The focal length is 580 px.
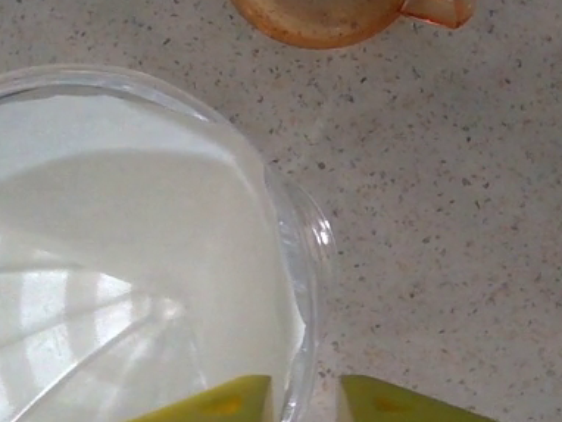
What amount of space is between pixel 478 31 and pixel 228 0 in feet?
0.423

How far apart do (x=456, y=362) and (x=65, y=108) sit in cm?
22.6

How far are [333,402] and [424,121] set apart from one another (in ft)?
0.473

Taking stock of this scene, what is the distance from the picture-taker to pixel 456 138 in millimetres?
281

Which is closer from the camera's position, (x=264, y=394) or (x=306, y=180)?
(x=264, y=394)

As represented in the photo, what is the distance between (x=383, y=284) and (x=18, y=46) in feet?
0.751

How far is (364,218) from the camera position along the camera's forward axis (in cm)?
28.3

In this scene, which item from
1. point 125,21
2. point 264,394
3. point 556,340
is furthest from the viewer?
point 125,21

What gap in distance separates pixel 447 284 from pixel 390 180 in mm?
58

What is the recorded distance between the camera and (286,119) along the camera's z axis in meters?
0.290

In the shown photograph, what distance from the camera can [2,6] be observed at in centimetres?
31.0

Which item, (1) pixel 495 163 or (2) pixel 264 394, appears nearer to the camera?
(2) pixel 264 394

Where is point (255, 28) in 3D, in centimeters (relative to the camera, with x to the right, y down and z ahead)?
(-1.3, -9.4, 29.4)

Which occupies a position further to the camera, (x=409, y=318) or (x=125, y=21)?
(x=125, y=21)

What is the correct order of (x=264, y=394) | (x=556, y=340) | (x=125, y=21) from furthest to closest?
1. (x=125, y=21)
2. (x=556, y=340)
3. (x=264, y=394)

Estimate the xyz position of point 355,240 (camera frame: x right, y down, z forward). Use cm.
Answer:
(3.7, 1.4, 28.3)

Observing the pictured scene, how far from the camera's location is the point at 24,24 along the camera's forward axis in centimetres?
30.8

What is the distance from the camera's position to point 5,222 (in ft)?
0.437

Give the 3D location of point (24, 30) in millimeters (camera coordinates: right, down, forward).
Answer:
(-138, -97, 308)

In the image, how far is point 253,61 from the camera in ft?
0.964

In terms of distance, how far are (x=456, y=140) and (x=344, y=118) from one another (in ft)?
0.184

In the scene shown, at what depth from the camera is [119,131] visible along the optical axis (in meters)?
0.114

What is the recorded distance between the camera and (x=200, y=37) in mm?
298
